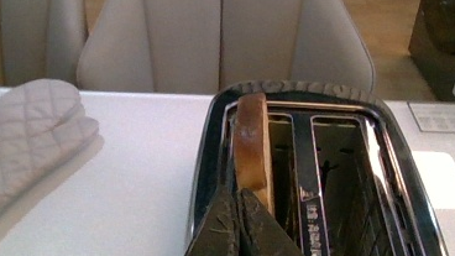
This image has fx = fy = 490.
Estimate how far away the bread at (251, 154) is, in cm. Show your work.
Real size ≈ 2.4 cm
Edge pixels: (233, 156), (270, 153)
Apparent size = √((270 - 233)² + (156 - 153)²) = 37 px
Distance = focal length × real size / apparent size = 490 × 2.4 / 37 = 31.8 cm
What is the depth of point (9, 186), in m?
0.55
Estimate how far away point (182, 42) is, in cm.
89.9
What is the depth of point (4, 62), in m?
1.01
